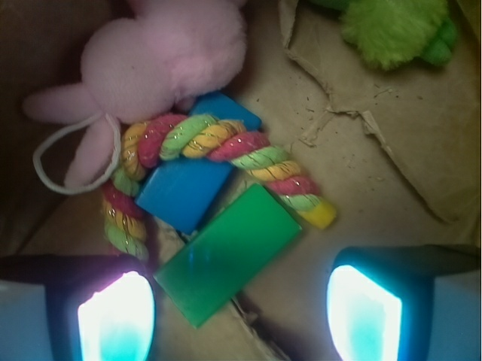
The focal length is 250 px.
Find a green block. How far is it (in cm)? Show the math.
Pixel: (230, 254)
Opposite edges: (204, 227), (251, 278)
Span in the image = √((251 − 204)² + (278 − 227)²) = 69 px
True span ≈ 3.2 cm
Depth = focal length × true span / span in the image = 250 × 3.2 / 69 = 11.6 cm
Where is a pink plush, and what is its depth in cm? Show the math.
Pixel: (163, 56)
Opposite edges: (107, 24), (167, 110)
Span in the image = √((167 − 107)² + (110 − 24)²) = 105 px
True span ≈ 3.9 cm
Depth = focal length × true span / span in the image = 250 × 3.9 / 105 = 9.3 cm
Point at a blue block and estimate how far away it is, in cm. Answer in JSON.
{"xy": [184, 192], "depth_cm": 11.8}
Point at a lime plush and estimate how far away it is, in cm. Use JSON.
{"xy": [392, 26], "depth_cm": 9.7}
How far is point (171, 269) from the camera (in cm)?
11.3
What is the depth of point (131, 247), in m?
0.12
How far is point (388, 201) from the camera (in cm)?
13.1
